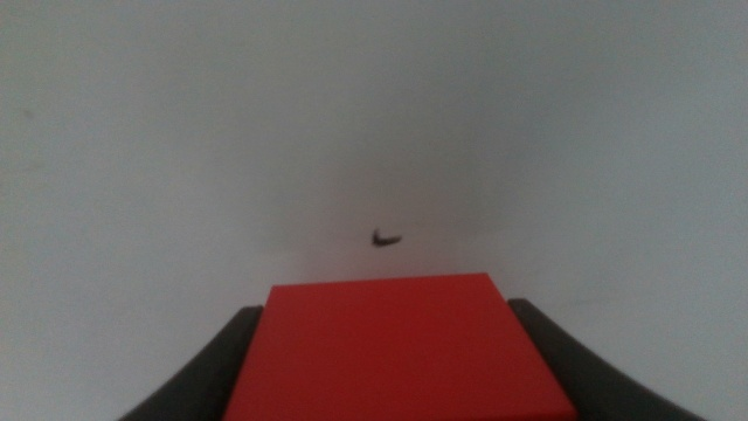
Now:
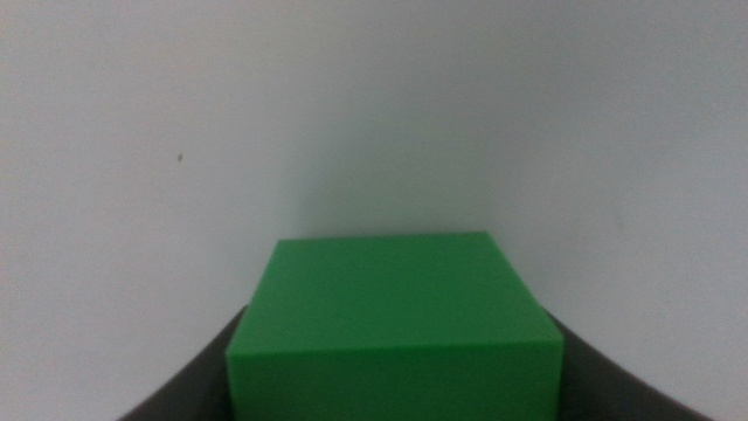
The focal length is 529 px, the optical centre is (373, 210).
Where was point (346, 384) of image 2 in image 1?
out of view
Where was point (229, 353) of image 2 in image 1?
on the gripper
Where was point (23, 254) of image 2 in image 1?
out of view
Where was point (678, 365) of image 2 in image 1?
[114, 40]
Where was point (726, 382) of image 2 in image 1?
[183, 72]
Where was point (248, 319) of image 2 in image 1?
on the gripper
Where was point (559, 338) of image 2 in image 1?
on the gripper
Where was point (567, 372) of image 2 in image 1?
on the gripper
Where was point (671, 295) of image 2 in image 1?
out of view
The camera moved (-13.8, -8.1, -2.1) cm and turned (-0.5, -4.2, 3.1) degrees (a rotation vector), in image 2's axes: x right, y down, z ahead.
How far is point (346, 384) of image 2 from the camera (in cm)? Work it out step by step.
Same point in image 1: out of view, so can't triangulate
Depth by eye: about 8.6 cm
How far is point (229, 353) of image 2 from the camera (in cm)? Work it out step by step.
Same point in image 1: it moves with the camera, so can't triangulate
Depth by eye: about 8.6 cm
